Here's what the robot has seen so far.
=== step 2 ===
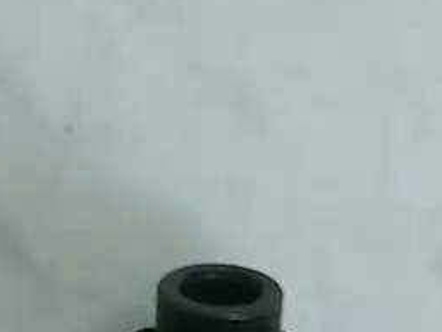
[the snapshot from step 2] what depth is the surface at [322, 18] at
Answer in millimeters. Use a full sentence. From where the picture was taken, the surface at [322, 18] is about 133 mm away.
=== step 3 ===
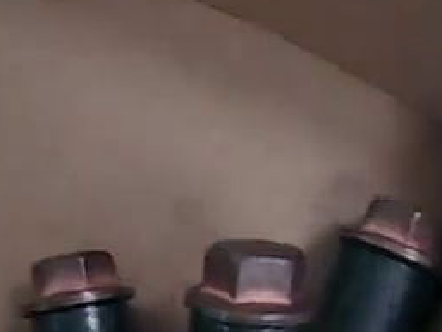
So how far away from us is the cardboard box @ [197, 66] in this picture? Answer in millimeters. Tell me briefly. The camera depth at the cardboard box @ [197, 66] is 163 mm.
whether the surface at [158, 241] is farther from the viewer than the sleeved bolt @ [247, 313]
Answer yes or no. Yes
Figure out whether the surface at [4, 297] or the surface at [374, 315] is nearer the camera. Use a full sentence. Of the surface at [374, 315] and the surface at [4, 297], the camera is closer to the surface at [374, 315].
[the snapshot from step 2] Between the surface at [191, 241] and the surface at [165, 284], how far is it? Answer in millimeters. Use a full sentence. The straight-line distance between the surface at [165, 284] and the surface at [191, 241] is 15 mm.
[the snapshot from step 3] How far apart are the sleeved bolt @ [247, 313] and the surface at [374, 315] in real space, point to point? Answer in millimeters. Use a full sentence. Going straight from the sleeved bolt @ [247, 313] to the surface at [374, 315] covers 33 mm.
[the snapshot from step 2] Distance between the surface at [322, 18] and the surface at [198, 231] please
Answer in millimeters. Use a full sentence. The 3D distance between the surface at [322, 18] and the surface at [198, 231] comes to 42 mm.
